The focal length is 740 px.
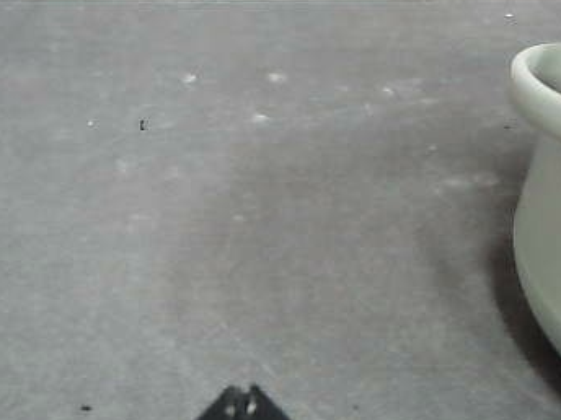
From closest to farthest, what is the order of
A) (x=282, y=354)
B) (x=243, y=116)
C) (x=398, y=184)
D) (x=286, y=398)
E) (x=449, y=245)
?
1. (x=286, y=398)
2. (x=282, y=354)
3. (x=449, y=245)
4. (x=398, y=184)
5. (x=243, y=116)

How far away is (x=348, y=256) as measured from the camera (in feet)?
1.176

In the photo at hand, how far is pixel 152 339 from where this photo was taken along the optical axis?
300 mm

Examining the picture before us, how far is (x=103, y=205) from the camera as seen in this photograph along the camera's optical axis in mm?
389

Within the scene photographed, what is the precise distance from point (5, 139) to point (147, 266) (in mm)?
166

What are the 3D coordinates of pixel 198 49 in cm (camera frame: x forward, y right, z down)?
(59.9, -6.6, -12.8)

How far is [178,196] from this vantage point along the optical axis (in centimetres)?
40.1

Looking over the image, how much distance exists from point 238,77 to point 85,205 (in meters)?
0.203

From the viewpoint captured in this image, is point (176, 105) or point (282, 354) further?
point (176, 105)

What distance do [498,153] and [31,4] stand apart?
1.508ft

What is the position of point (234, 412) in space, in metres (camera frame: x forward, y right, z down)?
(0.115, -0.007, 0.032)

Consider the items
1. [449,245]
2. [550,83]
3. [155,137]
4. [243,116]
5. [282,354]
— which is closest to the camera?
[550,83]

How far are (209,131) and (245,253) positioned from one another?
0.457 ft

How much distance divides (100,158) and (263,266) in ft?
0.468

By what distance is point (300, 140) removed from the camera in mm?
465

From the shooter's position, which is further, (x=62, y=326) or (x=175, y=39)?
(x=175, y=39)

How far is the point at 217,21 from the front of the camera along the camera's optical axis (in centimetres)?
66.3

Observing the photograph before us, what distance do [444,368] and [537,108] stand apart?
121 mm

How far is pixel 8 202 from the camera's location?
0.388 metres

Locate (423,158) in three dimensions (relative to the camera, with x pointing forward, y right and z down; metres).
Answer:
(0.451, 0.085, -0.030)

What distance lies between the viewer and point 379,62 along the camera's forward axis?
1.917 ft

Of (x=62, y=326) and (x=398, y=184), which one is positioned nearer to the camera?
(x=62, y=326)

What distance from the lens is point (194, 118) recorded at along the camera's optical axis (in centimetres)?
48.8
